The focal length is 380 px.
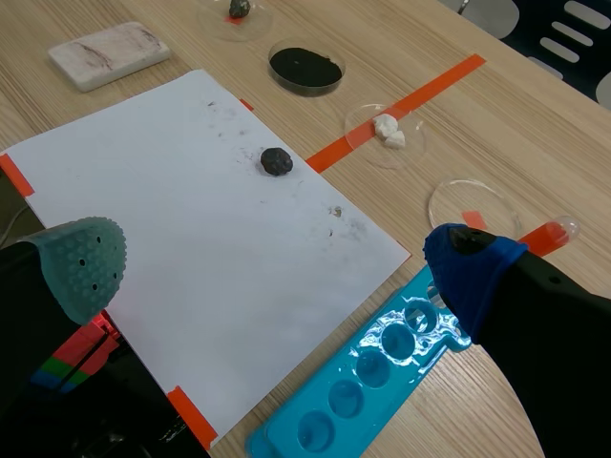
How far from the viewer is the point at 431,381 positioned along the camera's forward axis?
27.5 centimetres

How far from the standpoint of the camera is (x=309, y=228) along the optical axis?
32.7cm

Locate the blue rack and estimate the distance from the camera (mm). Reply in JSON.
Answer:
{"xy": [377, 372], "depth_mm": 262}

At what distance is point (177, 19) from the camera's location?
1.463 feet

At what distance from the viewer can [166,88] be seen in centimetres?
38.7

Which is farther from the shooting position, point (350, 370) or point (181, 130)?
point (181, 130)

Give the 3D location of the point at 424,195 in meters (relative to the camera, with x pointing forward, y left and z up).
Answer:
(0.365, -0.110, 0.031)

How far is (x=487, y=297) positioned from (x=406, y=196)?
28.0cm

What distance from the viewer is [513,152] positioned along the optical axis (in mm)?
415

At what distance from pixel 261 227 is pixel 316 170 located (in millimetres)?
84

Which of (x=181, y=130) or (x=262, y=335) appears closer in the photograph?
(x=262, y=335)

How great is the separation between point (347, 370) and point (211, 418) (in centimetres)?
9.5

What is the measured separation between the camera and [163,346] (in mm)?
261

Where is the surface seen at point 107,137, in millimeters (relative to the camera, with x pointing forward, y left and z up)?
(344, 190, 83)

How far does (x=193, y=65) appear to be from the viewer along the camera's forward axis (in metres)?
0.410

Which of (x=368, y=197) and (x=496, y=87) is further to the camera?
(x=496, y=87)

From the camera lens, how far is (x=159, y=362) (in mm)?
256

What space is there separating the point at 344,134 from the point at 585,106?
33.6cm
